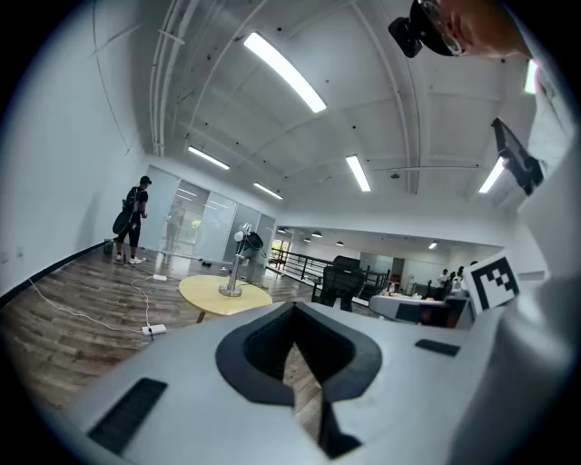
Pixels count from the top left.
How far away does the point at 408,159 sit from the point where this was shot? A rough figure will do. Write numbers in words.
two hundred twenty-eight centimetres

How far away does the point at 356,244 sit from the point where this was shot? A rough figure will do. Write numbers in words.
seven hundred twenty-eight centimetres

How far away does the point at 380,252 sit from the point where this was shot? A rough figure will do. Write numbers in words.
seven hundred six centimetres

